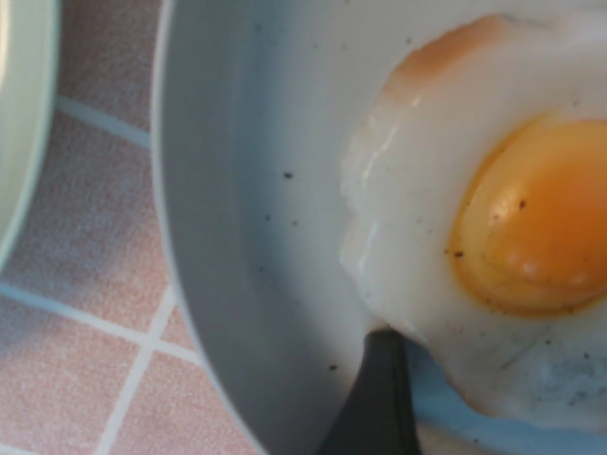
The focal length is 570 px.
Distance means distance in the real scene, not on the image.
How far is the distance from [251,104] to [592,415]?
0.09 metres

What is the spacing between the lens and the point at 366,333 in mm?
120

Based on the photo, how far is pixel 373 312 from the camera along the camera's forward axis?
117 millimetres

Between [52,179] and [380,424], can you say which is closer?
[380,424]

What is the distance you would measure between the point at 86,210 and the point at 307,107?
0.151 ft

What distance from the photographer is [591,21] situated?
0.10 metres

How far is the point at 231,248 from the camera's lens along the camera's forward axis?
0.364 feet

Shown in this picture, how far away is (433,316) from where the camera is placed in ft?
0.38

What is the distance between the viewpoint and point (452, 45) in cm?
10.2

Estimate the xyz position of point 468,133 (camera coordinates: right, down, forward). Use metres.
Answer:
(0.030, -0.017, 0.105)

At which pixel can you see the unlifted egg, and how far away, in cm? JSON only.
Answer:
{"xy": [537, 215], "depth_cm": 10.5}

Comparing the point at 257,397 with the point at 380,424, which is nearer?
the point at 380,424

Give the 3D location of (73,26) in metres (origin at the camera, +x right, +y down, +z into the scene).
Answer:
(-0.039, -0.034, 0.099)

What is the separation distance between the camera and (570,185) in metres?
0.10

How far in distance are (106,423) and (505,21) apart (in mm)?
115

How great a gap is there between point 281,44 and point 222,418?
8.0 centimetres

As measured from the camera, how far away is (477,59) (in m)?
0.10
